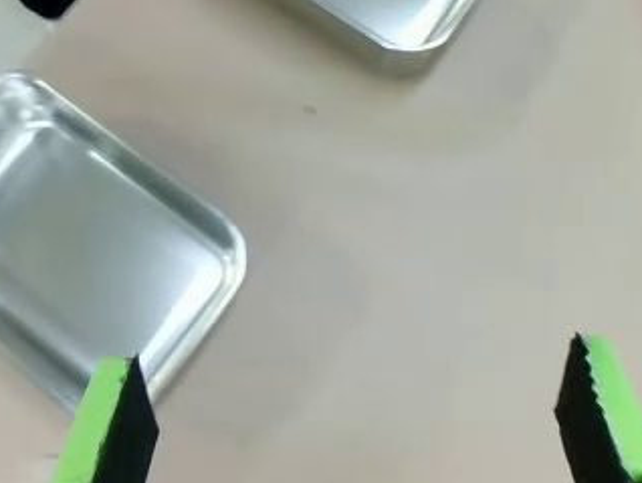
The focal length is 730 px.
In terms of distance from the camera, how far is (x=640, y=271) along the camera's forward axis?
43.1cm

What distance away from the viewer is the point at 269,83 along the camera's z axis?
0.44 metres

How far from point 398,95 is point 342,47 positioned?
0.151ft

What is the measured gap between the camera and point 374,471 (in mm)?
405

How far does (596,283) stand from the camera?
1.405 feet

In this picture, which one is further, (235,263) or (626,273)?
(626,273)

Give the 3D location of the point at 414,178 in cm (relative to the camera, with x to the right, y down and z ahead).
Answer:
(5.7, -3.7, 43.7)

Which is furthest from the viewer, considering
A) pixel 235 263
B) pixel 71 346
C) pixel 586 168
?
pixel 586 168

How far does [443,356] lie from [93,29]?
29.9 cm

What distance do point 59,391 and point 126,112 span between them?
176 mm

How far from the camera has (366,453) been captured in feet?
1.33

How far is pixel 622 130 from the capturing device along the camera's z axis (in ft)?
1.47

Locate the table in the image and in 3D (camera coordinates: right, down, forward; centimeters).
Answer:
(463, 285), at (8.4, 2.7, 42.6)

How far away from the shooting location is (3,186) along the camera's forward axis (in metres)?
0.42

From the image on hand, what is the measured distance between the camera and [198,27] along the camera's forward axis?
1.470ft

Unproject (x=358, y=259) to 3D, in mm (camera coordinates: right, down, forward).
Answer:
(22, 11, 426)

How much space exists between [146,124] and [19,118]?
7.8 cm

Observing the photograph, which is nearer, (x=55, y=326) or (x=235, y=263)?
(x=235, y=263)
